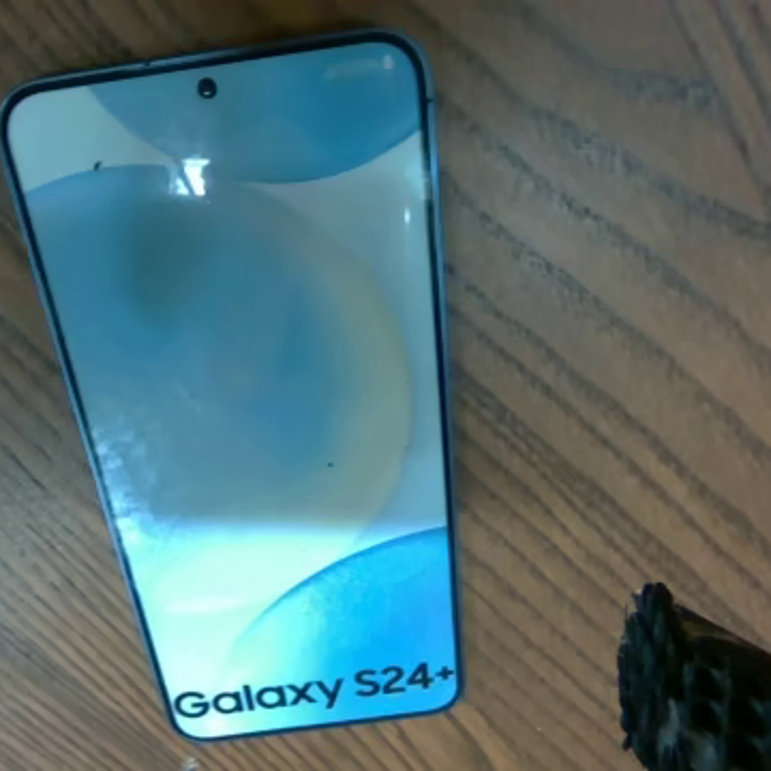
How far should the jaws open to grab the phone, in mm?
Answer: I'd estimate 73 mm.
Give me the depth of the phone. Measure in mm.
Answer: The depth is 119 mm.
